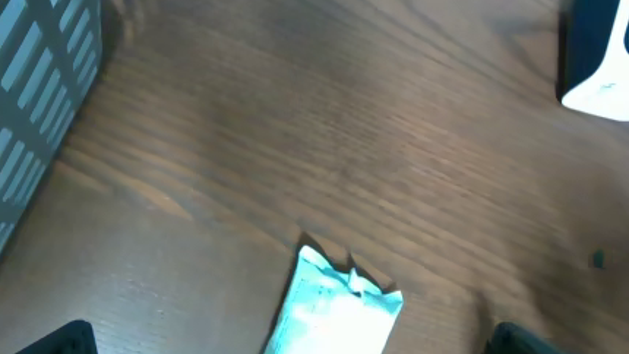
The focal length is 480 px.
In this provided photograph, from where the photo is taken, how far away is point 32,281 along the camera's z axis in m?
0.295

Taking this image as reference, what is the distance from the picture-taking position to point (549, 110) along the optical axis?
437 millimetres

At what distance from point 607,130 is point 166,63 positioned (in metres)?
0.396

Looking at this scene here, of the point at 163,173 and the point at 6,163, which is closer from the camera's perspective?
the point at 6,163

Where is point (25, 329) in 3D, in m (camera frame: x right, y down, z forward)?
(-0.184, 0.097, 0.289)

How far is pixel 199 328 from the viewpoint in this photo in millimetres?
319

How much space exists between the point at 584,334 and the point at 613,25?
9.88 inches

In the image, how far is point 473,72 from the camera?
42.1 centimetres

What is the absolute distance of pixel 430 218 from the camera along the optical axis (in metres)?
0.384

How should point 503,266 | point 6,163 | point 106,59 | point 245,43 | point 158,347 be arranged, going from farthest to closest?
point 503,266
point 245,43
point 106,59
point 158,347
point 6,163

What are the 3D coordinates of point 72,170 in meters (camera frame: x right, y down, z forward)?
(-0.165, -0.005, 0.314)

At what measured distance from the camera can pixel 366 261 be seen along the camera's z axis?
362 millimetres

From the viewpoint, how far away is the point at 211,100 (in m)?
0.351

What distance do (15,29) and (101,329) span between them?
21.6 cm

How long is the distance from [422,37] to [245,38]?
6.03 inches

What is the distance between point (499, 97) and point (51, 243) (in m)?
0.373

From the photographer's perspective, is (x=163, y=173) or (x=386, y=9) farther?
(x=386, y=9)

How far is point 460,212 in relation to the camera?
392 millimetres

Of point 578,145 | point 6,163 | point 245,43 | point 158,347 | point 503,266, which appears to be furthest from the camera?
point 578,145

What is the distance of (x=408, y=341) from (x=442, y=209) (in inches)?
4.18

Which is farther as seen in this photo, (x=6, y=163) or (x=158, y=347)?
(x=158, y=347)

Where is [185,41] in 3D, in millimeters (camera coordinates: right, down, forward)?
(-98, -102, 353)

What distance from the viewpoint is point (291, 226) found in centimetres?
35.1
